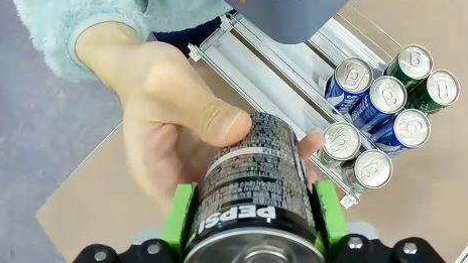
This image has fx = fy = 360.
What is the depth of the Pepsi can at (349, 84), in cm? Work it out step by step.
Actual size ≈ 4.9 cm
Opposite edges: (334, 71), (361, 95)
Size in the image = √((361 - 334)² + (95 - 71)²) = 36 px
Depth = focal length · actual size / size in the image = 360 · 4.9 / 36 = 49.0 cm
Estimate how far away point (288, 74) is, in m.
0.621
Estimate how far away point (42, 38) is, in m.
0.289
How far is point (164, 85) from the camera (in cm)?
19.8
